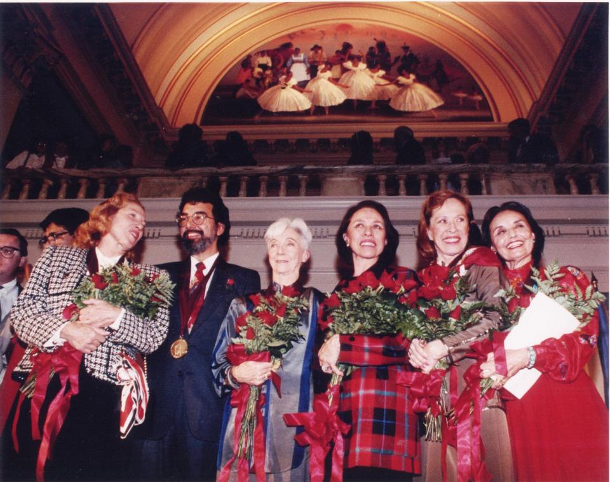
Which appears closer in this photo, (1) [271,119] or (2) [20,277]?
(2) [20,277]

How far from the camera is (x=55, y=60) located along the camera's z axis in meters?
7.38

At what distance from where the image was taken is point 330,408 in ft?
11.0

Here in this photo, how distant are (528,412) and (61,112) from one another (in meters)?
7.22

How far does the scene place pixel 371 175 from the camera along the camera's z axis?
5719 millimetres

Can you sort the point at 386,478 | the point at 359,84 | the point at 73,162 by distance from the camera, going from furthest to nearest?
the point at 359,84 → the point at 73,162 → the point at 386,478

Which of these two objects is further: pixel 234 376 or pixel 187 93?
pixel 187 93

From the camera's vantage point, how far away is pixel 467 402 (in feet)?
10.8

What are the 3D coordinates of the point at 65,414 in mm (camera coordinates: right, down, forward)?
(-1384, 1005, 3576)

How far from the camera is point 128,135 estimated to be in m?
9.45

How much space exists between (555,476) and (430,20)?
26.4 ft

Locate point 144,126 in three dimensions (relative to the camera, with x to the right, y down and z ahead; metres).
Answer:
(-2.46, -1.75, 9.49)

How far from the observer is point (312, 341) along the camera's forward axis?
3639 mm

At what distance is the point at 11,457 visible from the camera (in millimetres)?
3641

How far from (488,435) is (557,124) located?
6.47 m

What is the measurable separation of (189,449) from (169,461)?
0.14 metres

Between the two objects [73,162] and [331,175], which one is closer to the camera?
[331,175]

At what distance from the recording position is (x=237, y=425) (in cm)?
342

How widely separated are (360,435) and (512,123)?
4.34 metres

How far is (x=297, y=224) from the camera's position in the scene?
406 centimetres

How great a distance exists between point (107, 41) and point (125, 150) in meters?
2.61

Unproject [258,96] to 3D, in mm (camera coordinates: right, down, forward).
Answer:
(-733, -2289, 9836)

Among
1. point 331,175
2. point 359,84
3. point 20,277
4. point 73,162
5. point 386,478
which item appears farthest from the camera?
point 359,84
